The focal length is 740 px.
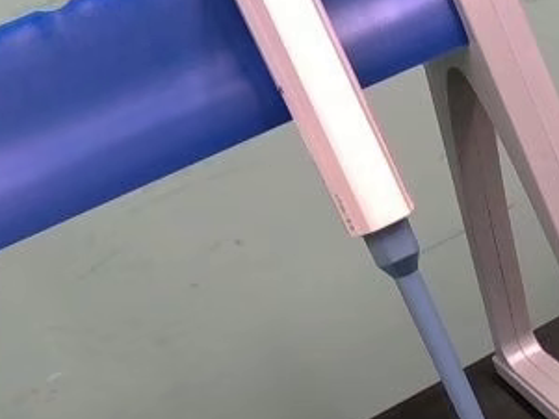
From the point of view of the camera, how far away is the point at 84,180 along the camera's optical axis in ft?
0.883

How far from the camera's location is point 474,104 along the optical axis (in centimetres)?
30.7

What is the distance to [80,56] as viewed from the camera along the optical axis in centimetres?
26.9

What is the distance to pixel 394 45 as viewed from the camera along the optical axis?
0.862ft

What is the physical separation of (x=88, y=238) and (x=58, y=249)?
0.026 m

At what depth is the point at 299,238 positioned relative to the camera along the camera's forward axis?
68.2cm

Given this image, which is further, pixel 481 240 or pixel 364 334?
pixel 364 334

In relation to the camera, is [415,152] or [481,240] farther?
[415,152]

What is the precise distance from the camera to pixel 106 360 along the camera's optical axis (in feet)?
2.206

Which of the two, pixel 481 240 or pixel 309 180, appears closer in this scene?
pixel 481 240

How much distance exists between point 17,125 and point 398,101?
45.9 centimetres

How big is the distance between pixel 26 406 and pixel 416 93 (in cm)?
44.9

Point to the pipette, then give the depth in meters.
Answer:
(324, 97), 0.232 meters

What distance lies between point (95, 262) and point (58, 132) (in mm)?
400

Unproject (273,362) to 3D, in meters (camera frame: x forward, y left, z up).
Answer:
(0.697, 0.005, -0.146)

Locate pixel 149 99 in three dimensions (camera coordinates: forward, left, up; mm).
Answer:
(270, 45, 38)

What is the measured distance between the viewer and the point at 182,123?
0.270m

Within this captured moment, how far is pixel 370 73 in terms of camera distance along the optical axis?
10.38 inches
